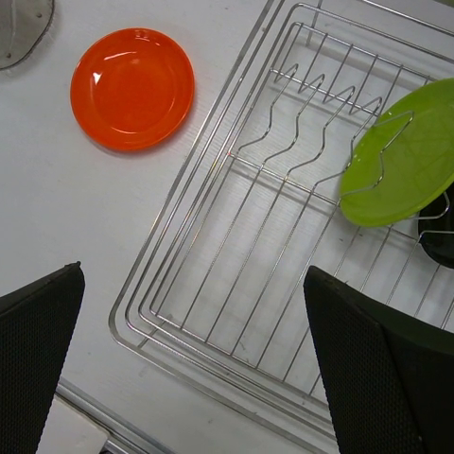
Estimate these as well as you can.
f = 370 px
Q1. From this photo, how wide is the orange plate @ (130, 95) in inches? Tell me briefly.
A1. That'd be about 5.9 inches.

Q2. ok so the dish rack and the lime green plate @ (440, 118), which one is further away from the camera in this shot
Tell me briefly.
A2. The dish rack.

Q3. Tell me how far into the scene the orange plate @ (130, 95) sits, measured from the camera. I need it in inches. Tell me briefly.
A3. It's roughly 17.7 inches from the lens.

